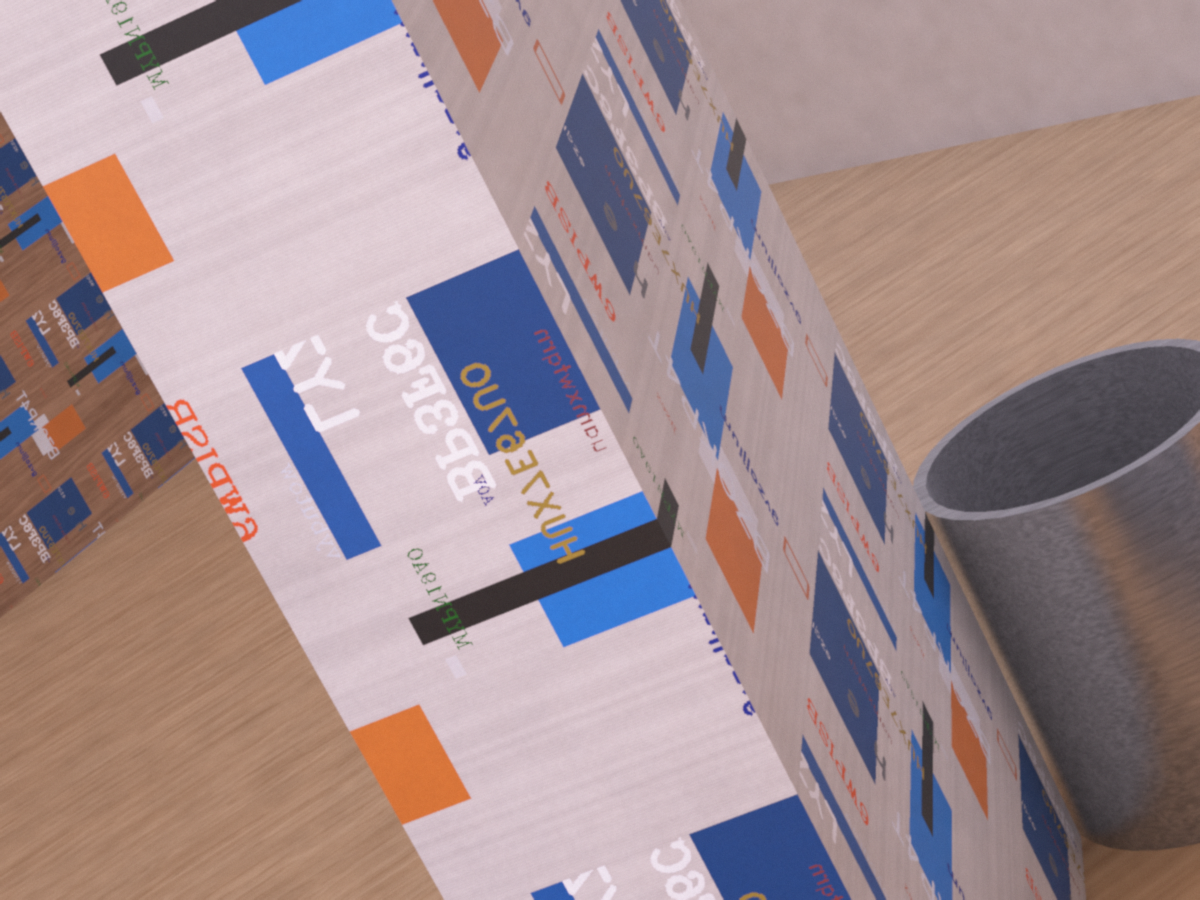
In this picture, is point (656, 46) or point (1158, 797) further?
point (1158, 797)

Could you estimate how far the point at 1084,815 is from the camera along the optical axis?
2.180 feet

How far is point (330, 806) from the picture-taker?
309.3cm

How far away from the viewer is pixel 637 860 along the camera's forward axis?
46.6cm

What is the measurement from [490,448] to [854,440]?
0.173m

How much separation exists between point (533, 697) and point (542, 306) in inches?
2.37

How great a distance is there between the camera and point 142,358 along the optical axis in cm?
44.2

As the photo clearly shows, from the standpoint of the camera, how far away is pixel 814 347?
1.972 ft

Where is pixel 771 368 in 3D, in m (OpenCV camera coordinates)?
(0.030, -0.014, 0.556)

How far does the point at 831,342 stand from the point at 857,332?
300.6 cm

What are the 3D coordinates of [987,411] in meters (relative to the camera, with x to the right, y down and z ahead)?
(0.083, -0.008, 0.681)

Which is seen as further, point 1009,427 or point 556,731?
point 1009,427

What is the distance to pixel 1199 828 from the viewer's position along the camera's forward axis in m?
0.647

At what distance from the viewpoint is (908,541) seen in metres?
0.615

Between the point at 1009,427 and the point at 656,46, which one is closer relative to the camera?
the point at 656,46

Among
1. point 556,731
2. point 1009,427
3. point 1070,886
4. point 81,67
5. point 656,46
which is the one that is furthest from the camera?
point 1009,427

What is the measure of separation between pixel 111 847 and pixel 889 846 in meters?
2.832

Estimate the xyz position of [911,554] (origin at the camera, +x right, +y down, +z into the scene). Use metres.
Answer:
(0.060, 0.020, 0.613)

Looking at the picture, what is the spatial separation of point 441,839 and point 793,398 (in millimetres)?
131

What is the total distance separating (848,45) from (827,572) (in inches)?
141.80

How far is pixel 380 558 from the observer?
451 millimetres

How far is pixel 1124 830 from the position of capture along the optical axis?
2.153 feet

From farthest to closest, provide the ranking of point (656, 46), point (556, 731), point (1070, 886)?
point (1070, 886) → point (656, 46) → point (556, 731)
